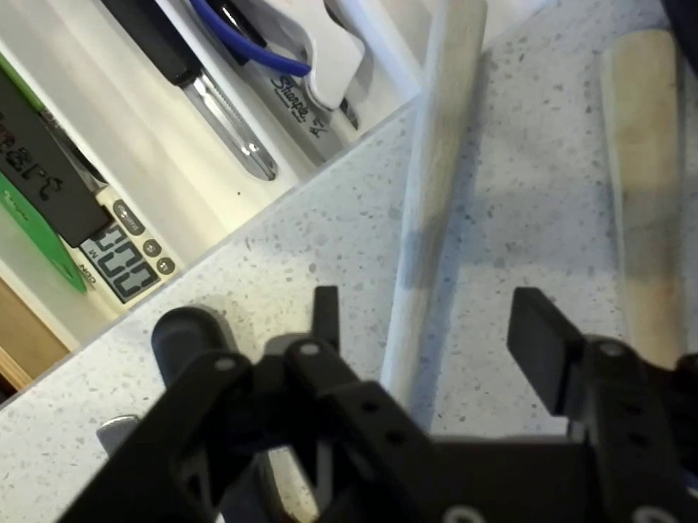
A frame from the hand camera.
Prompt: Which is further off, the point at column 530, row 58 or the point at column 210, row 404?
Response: the point at column 530, row 58

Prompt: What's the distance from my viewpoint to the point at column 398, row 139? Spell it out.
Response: nine inches

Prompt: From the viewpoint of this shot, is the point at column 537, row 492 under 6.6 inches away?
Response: yes

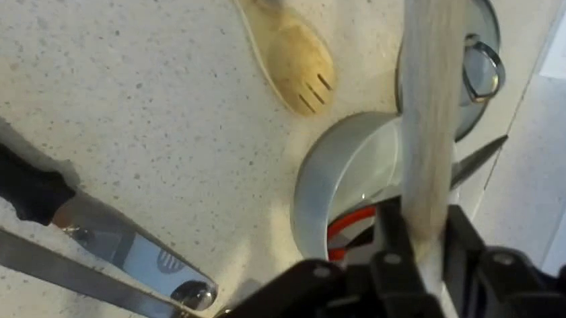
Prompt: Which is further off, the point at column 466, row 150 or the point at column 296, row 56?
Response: the point at column 466, row 150

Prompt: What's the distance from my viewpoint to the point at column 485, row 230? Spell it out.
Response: twenty-four inches

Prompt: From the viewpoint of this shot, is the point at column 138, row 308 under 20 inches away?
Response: yes

